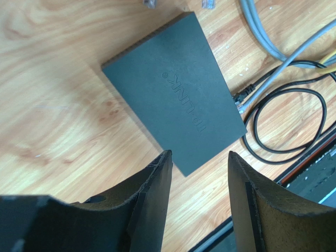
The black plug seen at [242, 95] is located 153 millimeters from the end effector's fingertips.
